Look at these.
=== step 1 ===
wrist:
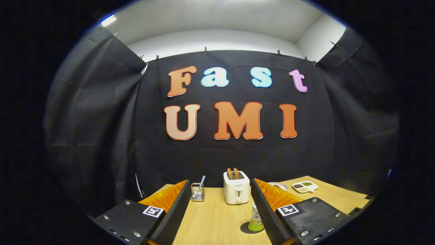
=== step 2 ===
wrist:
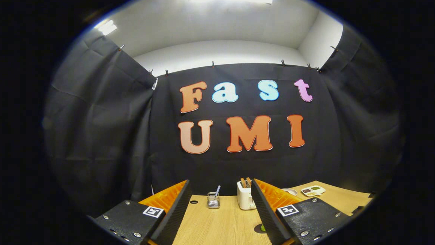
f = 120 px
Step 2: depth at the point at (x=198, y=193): 80.2 centimetres
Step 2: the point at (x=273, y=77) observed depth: 106.6 centimetres
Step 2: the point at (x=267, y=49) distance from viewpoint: 207.7 centimetres
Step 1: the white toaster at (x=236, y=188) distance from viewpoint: 48.6 centimetres
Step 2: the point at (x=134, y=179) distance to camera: 65.3 centimetres
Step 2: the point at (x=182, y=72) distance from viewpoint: 126.4 centimetres
